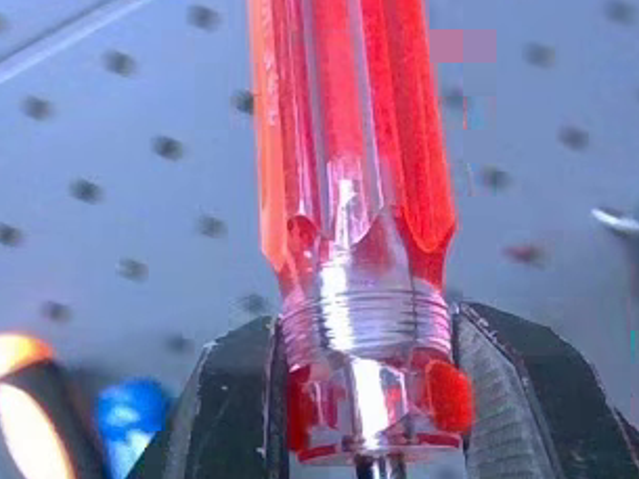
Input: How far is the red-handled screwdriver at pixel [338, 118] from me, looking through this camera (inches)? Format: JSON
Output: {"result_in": 4.1}
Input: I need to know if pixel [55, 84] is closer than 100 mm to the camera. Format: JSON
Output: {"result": false}
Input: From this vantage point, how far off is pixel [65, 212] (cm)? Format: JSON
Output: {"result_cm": 23.4}
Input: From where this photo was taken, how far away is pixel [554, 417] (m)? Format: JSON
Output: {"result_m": 0.073}
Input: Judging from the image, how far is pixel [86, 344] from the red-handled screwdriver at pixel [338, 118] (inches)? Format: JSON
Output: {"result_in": 6.3}
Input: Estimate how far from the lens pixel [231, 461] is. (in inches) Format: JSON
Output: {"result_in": 2.7}
